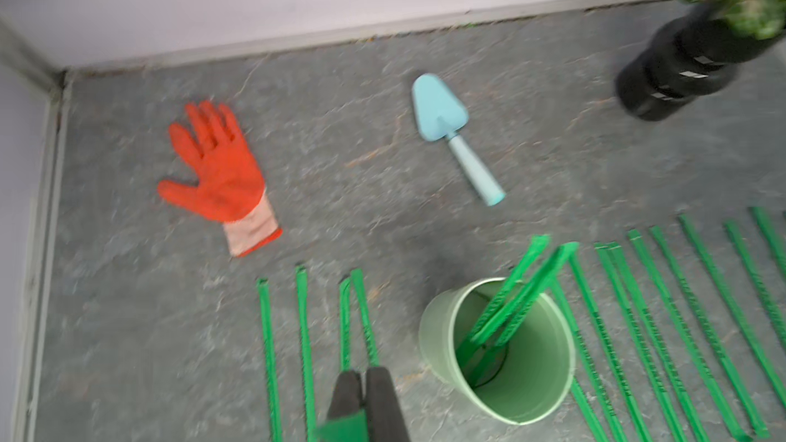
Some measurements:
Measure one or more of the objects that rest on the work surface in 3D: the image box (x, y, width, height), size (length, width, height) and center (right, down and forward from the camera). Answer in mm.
1. orange glove: [158, 101, 124, 156]; [217, 128, 17]; [-250, -53, 492] mm
2. light blue trowel: [412, 74, 93, 132]; [197, 70, 32]; [93, -116, 531] mm

